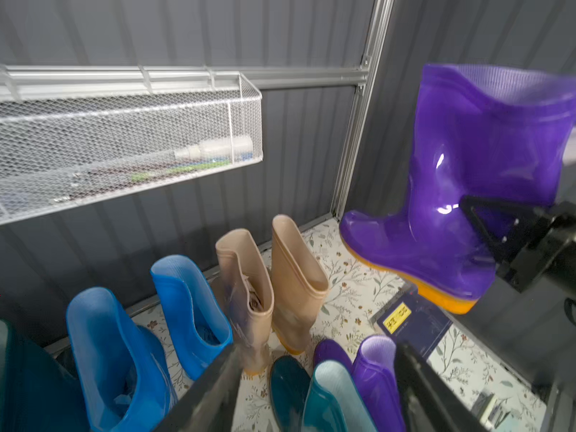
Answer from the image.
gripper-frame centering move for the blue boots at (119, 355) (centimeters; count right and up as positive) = -28.2, -23.7
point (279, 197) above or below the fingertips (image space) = above
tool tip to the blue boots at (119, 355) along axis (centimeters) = 16.2
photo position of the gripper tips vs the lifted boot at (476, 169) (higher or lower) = lower
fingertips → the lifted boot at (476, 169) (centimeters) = 25.3
